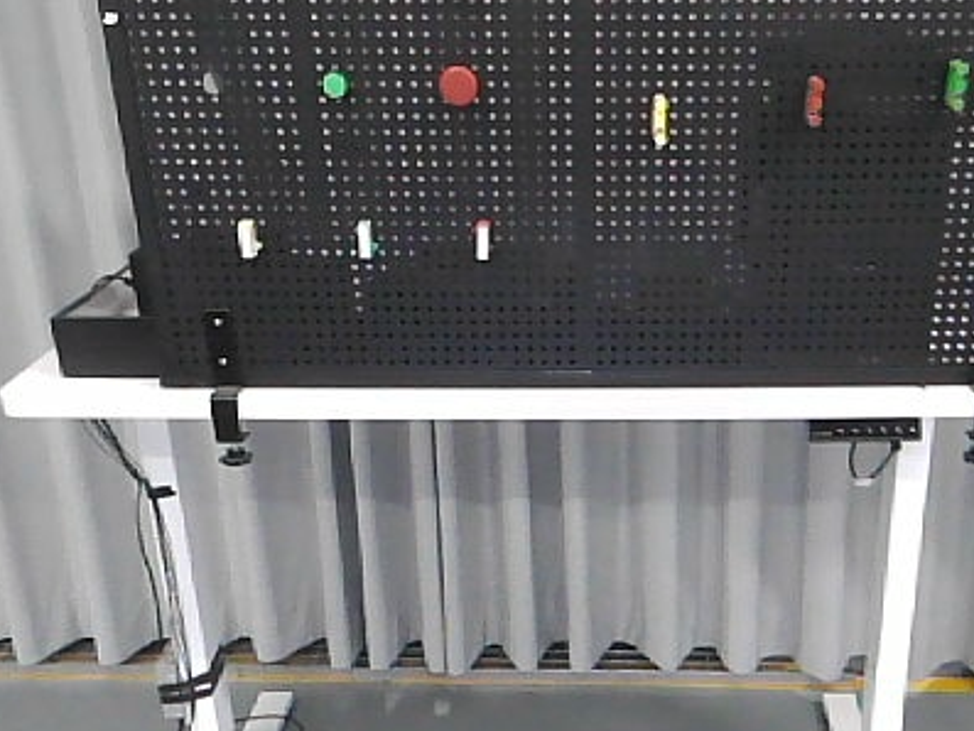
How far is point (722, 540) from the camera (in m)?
2.247
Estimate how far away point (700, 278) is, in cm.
135.2
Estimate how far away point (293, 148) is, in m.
1.273
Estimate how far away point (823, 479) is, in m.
2.145
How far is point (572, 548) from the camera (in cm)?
224.5
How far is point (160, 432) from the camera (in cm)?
169.5
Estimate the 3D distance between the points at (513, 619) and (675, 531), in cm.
36.2
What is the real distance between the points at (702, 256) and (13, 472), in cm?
155.1
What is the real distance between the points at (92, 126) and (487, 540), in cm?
98.1
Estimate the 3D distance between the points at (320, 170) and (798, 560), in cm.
126.7
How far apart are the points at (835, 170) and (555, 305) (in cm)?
33.7
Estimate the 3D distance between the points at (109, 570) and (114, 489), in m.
0.161
